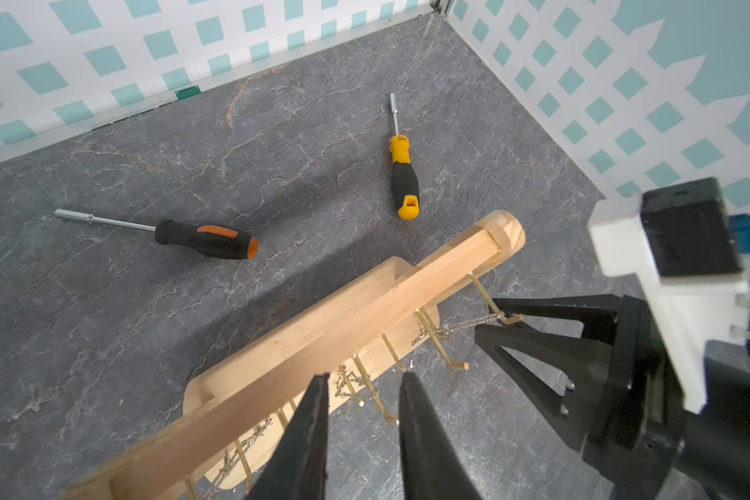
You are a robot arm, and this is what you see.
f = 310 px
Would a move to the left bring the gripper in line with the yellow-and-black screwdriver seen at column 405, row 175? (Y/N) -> N
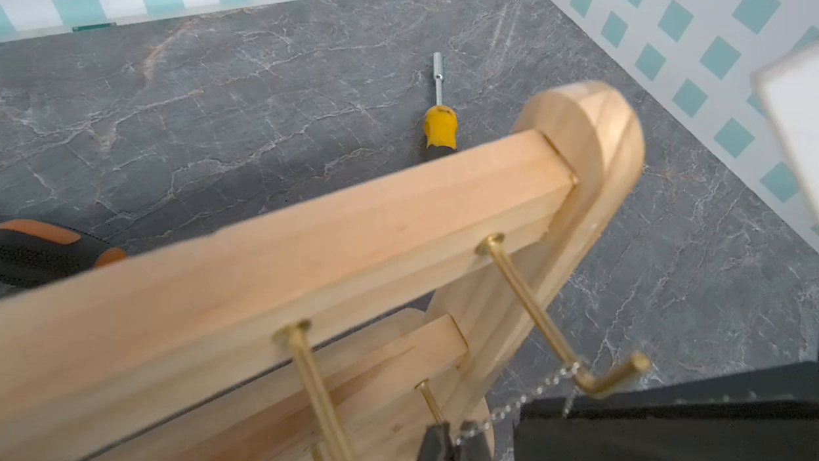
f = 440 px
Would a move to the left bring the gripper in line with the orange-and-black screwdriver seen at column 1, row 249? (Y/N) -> Y
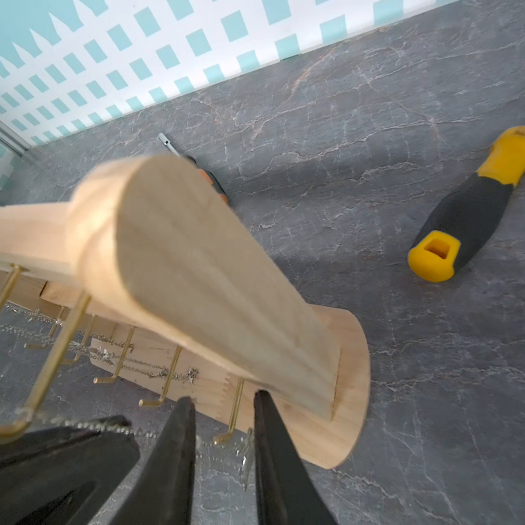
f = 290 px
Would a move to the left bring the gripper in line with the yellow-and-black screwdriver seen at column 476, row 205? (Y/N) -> N
